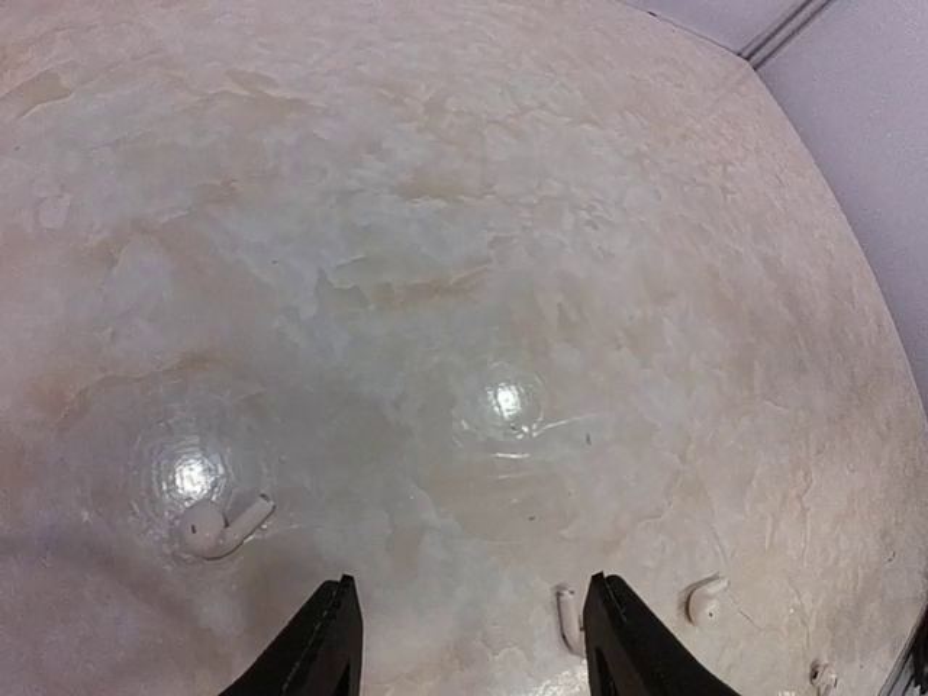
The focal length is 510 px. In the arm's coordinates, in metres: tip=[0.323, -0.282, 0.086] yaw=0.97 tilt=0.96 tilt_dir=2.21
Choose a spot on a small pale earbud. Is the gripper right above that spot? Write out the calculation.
Small pale earbud: pixel (208, 532)
Where the gripper would land: (375, 588)
Error right in the image ≈ -0.056 m
Error up in the image ≈ 0.015 m
Image right, in the arm's axes = (cos(yaw), sin(yaw)) = (cos(0.97), sin(0.97)) = (0.565, 0.825)
Image up, in the arm's axes = (-sin(yaw), cos(yaw)) = (-0.825, 0.565)
Move = error right × image right + error up × image up = -0.056 × (0.565, 0.825) + 0.015 × (-0.825, 0.565) = (-0.044, -0.038) m
Target = tip + move = (0.323, -0.282) + (-0.044, -0.038) = (0.279, -0.320) m
Length of the move = √((-0.044)² + (-0.038)²) = 0.058 m
Lined up (within 0.02 m)? 0.058 ≥ 0.02, so no
